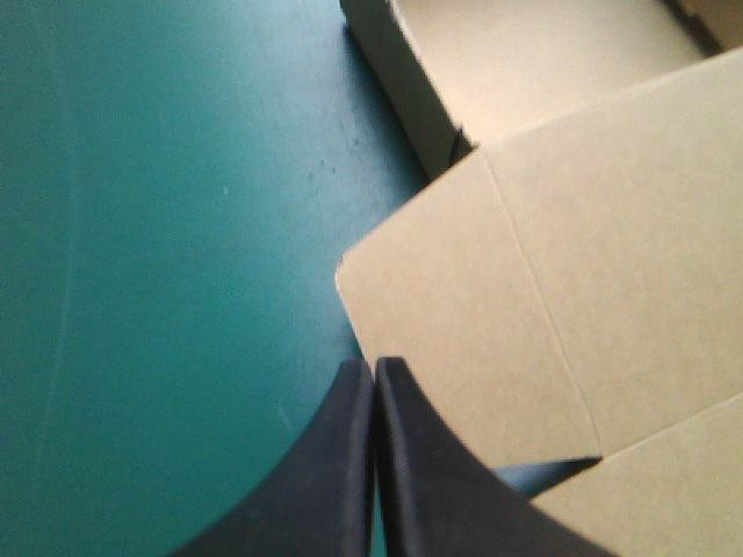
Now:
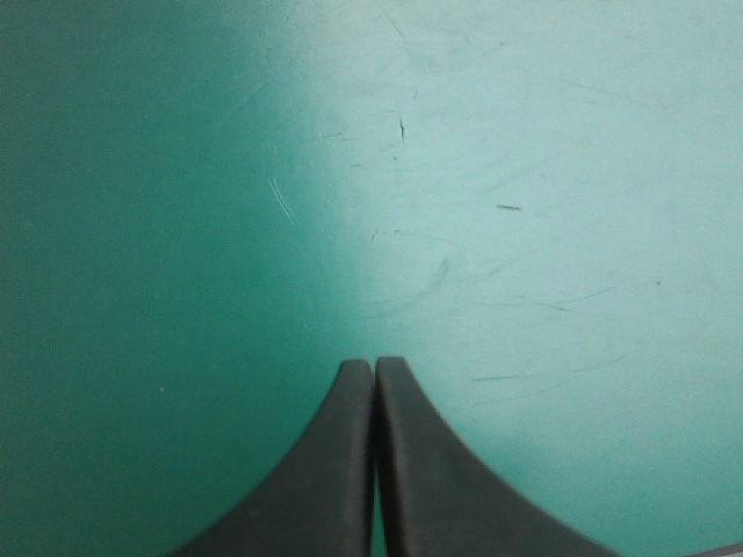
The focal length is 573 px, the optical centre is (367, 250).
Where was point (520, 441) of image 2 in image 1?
out of view
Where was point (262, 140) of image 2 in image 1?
[267, 383]
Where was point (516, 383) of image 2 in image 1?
hidden
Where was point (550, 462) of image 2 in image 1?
out of view
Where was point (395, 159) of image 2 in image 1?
hidden
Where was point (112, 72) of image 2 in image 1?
[174, 345]
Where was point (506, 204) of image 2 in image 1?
hidden
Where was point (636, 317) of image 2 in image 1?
hidden
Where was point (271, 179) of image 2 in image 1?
[272, 408]
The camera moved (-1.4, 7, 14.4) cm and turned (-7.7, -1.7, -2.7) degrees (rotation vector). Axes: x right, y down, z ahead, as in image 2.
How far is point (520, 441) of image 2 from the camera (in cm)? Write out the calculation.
Match in image 1: out of view, so can't triangulate
Estimated depth ~ 19.1 cm
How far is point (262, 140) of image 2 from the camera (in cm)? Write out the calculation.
Match in image 1: (267, 383)
Lens distortion: small
With the camera's turn undone = (267, 383) rotated by (7.7, 1.7, 2.7) degrees = (282, 299)
Parallax in y = 299 - 140 = 159 px
Pixels from centre = 299 - 250 = 49 px
Depth = (focal length * move down - pixels from centre * move ahead) / parallax = (573 * 7 - 49 * 14.4) / 159 = (4011 - 705.6) / 159 = 3305.4 / 159 = 20.8 cm
